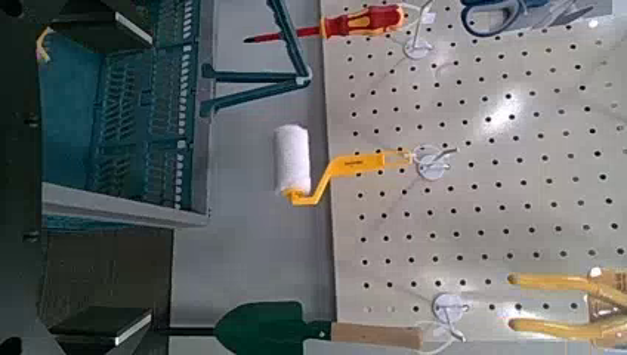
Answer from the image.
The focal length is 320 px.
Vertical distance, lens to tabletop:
457 mm
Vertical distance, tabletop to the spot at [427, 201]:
27 mm
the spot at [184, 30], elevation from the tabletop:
163 mm
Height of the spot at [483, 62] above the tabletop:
27 mm
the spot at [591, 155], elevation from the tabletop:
25 mm
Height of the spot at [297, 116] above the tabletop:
0 mm
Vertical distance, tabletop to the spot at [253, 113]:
0 mm
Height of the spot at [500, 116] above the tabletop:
27 mm
